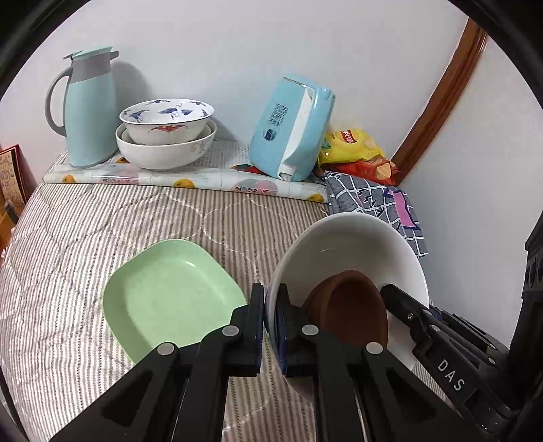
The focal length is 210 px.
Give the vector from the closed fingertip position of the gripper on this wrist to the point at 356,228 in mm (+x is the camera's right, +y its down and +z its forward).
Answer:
(61, -40, 4)

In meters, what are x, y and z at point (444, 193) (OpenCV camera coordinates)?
(0.520, -0.127, 0.445)

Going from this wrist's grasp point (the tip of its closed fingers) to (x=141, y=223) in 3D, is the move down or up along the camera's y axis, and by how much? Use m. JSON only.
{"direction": "up", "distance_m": 0.055}

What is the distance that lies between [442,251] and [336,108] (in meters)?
0.499

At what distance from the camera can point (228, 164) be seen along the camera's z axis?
408 mm

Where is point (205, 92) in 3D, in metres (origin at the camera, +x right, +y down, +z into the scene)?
(-0.138, -0.316, 0.361)

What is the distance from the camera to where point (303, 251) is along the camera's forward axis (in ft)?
0.404

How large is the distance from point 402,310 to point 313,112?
0.283 meters

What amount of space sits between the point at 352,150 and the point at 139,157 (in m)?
0.443

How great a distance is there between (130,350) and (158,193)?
25.0 cm

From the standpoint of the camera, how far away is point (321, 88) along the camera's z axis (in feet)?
0.819

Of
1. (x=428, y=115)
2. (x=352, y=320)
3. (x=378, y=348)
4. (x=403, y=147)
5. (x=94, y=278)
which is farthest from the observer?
(x=403, y=147)

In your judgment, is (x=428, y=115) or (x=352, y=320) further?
(x=428, y=115)

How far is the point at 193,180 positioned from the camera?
32.2cm

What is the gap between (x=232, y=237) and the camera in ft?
1.004

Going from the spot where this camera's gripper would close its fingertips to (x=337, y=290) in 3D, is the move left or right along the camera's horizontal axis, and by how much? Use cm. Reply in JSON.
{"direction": "right", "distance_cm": 4.0}

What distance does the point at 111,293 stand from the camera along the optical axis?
0.565 feet

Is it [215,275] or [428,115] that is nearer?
[215,275]

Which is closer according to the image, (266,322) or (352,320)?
(266,322)

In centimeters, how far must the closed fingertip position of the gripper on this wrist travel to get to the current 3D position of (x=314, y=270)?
3.3

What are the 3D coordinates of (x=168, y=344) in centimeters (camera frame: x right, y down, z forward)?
(-3.9, 4.2, 6.6)

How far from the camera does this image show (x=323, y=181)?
441mm

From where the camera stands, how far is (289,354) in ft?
0.232

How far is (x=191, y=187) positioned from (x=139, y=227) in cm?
11.2

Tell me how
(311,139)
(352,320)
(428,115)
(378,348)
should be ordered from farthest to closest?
(428,115)
(311,139)
(352,320)
(378,348)

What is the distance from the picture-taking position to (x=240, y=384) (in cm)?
19.1

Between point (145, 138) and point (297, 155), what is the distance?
0.249 m
